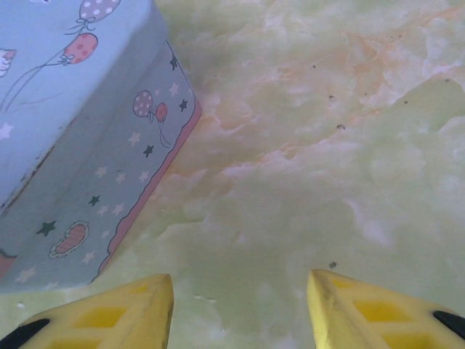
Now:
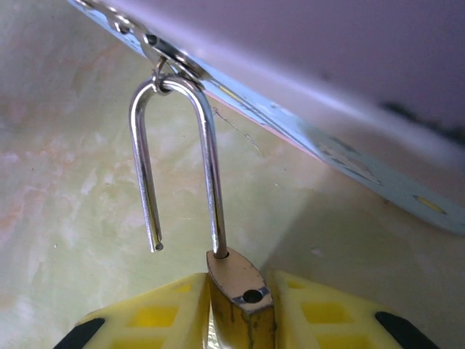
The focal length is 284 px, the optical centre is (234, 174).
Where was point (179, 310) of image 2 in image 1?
on the gripper
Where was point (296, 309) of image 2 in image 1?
on the gripper
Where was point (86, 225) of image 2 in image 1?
out of view
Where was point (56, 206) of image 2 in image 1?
out of view
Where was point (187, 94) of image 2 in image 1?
out of view
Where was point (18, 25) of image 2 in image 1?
out of view
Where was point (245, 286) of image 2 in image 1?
out of view
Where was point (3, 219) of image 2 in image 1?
out of view
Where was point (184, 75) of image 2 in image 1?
out of view
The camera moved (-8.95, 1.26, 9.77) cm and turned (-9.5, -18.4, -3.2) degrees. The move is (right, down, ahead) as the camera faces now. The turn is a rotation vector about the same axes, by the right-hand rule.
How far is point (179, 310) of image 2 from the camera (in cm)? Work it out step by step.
Match in image 1: it moves with the camera, so can't triangulate
Depth: about 6.8 cm
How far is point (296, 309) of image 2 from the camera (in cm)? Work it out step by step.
Match in image 1: it moves with the camera, so can't triangulate
Depth: about 6.7 cm
